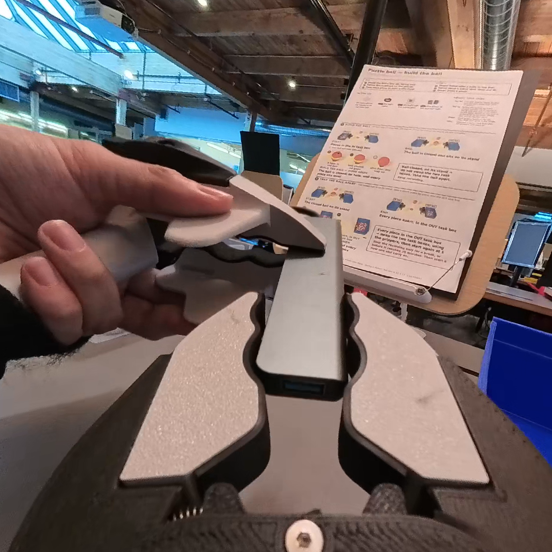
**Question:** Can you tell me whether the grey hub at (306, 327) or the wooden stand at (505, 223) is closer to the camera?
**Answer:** the grey hub

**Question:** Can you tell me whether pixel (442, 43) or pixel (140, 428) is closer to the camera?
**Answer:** pixel (140, 428)

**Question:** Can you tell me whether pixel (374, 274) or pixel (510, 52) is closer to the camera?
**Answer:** pixel (374, 274)

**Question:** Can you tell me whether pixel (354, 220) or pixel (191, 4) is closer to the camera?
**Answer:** pixel (354, 220)

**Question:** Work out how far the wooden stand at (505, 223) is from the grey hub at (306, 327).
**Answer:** 18.3 inches

